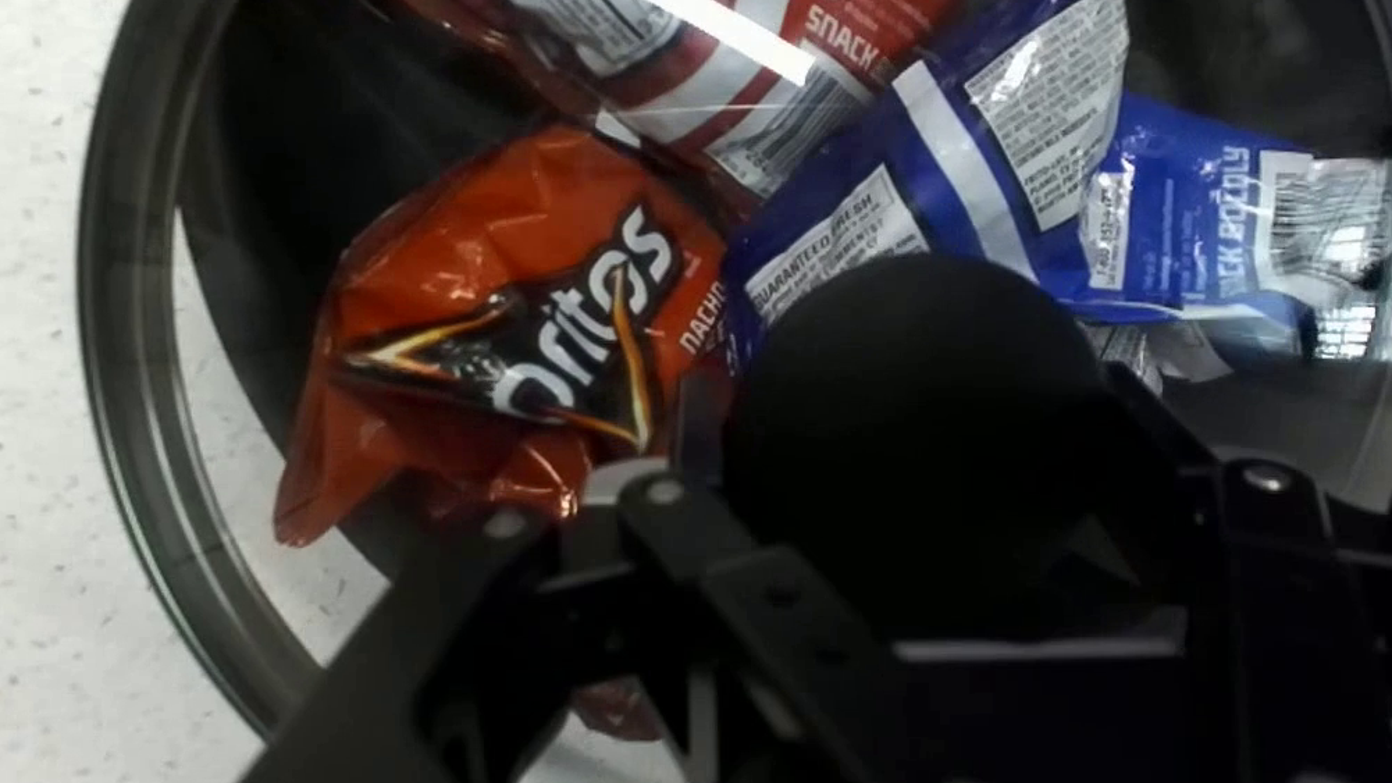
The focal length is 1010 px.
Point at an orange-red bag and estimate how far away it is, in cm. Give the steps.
Location: (518, 323)
Edges: (313, 348), (720, 304)
Size in pixels = sqrt((720 - 313)^2 + (348 - 304)^2) = 409 px
Physical size: about 8.9 cm
Distance = focal length * physical size / size in pixels = 1010 * 8.9 / 409 = 22.0 cm
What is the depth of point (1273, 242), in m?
0.229
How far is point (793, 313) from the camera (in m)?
0.151
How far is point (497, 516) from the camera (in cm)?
11.8
